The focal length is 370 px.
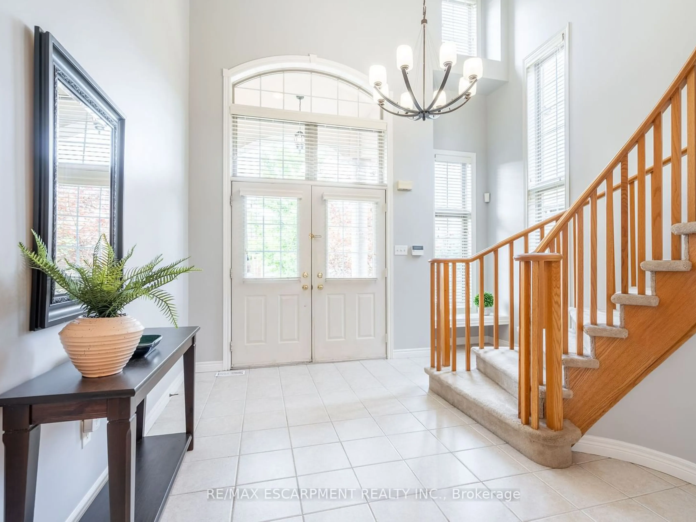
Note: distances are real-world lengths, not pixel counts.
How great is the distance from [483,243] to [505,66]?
7.65 feet

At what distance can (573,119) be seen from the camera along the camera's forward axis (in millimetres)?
3688

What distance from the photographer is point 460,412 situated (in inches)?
108

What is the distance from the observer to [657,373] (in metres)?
1.94

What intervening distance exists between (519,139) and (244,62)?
11.1ft

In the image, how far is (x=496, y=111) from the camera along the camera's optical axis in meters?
4.93

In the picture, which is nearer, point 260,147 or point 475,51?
point 260,147

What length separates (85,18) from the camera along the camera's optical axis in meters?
1.77

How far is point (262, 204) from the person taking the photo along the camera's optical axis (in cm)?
407

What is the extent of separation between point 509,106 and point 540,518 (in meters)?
4.61

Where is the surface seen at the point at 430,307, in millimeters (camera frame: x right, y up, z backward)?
(877, -497, -3830)

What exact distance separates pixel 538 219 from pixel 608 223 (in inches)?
92.1

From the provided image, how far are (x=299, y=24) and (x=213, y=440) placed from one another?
422cm

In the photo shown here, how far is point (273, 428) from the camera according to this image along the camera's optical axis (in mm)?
2584

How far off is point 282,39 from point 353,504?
442cm

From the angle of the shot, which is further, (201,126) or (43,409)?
(201,126)

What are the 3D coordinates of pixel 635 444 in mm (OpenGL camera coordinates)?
(1659, -1061, -2033)

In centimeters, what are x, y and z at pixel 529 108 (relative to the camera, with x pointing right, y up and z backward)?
(221, 185, -434)

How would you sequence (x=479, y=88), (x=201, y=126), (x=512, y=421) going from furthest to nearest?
(x=479, y=88) → (x=201, y=126) → (x=512, y=421)

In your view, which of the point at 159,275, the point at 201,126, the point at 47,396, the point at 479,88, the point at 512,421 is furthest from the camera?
the point at 479,88

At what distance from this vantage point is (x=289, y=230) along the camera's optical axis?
13.5ft

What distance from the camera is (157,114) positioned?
288 centimetres

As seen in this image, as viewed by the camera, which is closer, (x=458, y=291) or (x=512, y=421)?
(x=512, y=421)
